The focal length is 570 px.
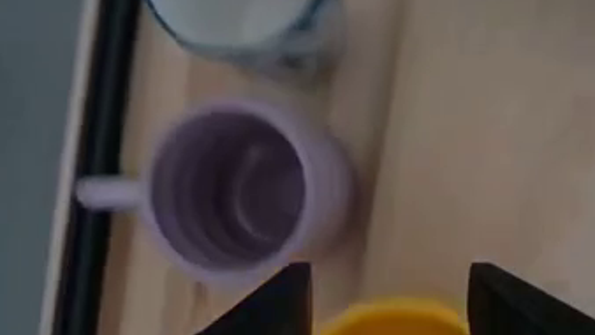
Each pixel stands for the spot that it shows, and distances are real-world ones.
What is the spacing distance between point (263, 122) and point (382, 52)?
9.8 cm

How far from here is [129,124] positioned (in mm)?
363

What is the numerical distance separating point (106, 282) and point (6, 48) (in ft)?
3.912

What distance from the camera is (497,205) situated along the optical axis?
26.8 cm

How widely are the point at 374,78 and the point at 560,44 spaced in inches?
4.02

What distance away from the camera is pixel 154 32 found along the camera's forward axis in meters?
0.363

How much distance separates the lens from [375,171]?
312mm

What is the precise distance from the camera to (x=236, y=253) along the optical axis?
0.926 feet

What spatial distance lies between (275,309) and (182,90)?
28.9 cm

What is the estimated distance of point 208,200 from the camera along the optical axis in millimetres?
299

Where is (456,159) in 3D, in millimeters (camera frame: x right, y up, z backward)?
(78, 4, -273)

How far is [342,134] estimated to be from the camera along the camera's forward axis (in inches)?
12.91

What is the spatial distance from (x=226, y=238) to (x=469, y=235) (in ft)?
0.398

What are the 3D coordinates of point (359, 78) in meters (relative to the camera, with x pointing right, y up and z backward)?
(0.037, 0.051, -0.329)

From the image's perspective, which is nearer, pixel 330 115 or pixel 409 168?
pixel 409 168

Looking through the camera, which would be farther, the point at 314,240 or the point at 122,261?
the point at 122,261

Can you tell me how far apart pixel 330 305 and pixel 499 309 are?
0.769 feet

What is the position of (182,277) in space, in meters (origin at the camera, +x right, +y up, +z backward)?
(-0.068, -0.067, -0.348)

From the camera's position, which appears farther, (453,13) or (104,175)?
(104,175)

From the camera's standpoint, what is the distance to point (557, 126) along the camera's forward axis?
0.865 feet

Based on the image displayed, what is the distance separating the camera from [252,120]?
0.261 metres
